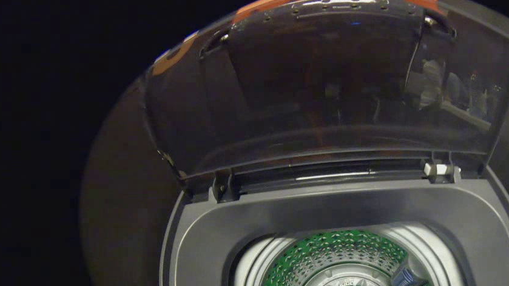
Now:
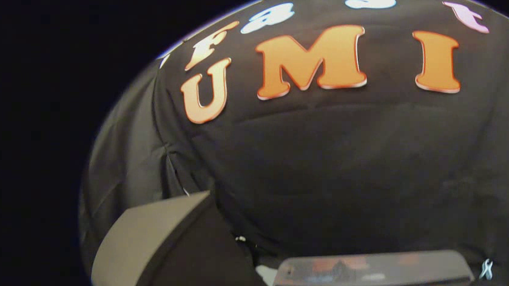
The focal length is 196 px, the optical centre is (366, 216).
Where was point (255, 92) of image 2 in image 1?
out of view
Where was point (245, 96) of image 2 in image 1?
out of view
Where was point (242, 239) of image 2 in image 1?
hidden
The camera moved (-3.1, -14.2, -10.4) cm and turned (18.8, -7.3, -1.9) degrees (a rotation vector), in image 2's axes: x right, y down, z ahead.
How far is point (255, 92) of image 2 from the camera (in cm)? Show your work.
Match in image 1: out of view, so can't triangulate
Depth by eye ≈ 47.0 cm
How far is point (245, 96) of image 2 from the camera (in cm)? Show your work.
Match in image 1: out of view, so can't triangulate
Depth by eye ≈ 47.0 cm
